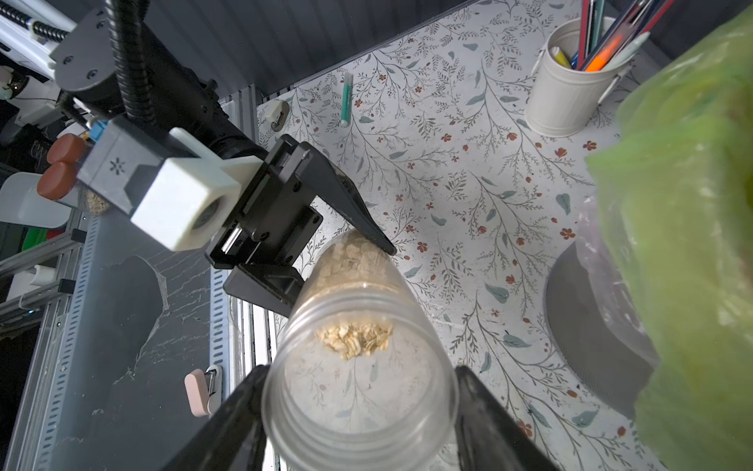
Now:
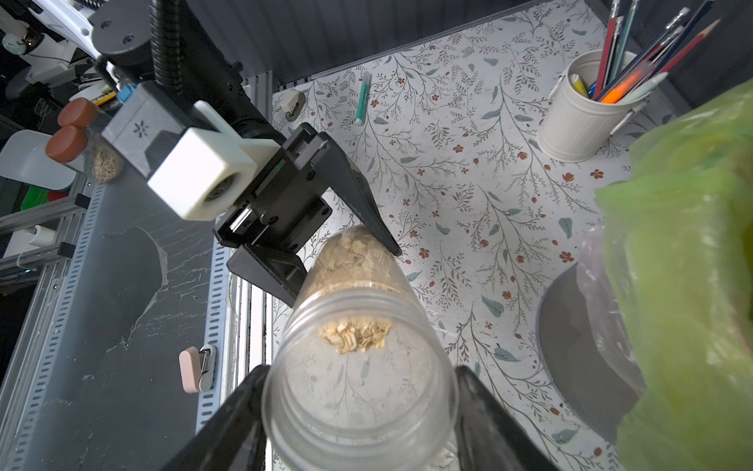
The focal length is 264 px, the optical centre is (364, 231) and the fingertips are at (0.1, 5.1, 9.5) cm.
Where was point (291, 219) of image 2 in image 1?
[282, 232]
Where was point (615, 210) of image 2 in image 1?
[606, 175]
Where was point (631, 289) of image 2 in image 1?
[632, 256]
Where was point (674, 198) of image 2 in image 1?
[666, 153]
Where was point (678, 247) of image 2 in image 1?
[675, 203]
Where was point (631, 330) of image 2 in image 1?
[637, 299]
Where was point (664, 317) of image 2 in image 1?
[669, 280]
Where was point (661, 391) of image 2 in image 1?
[676, 361]
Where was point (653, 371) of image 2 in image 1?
[665, 340]
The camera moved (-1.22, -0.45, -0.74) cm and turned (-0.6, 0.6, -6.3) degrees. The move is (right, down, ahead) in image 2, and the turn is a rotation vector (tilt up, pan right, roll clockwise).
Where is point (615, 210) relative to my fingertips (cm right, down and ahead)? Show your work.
Same point in image 1: (606, 175)
Lens distortion: small, but non-square pixels can throw off triangulation
Estimated depth ≈ 16.9 cm
Right of the camera = (x − centre x) × depth ÷ focal length = (615 − 364) × 16.9 ÷ 264 = 16.1 cm
Down from the camera = (y − centre y) × depth ÷ focal length = (210 − 231) × 16.9 ÷ 264 = -1.3 cm
Offset = (right, down, depth) − fingertips = (16.1, -1.3, 16.9) − (0.1, 5.1, 9.5) = (16.0, -6.4, 7.4) cm
Would the fingertips close on that exact spot? no
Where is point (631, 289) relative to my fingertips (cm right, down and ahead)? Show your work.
Same point in image 1: (632, 256)
Lens distortion: small
Corrected for the turn = (632, 256) rotated by (0.6, -0.6, 6.3) degrees = (622, 282)
Parallax in x = 622 − 631 = -9 px, too small to triangulate
Estimated depth ≈ 15.1 cm
Right of the camera ≈ 15.3 cm
Down from the camera ≈ 3.1 cm
Offset = (right, down, depth) − fingertips = (15.3, 3.1, 15.1) − (0.1, 5.1, 9.5) = (15.2, -2.0, 5.6) cm
Would the fingertips close on that exact spot? no
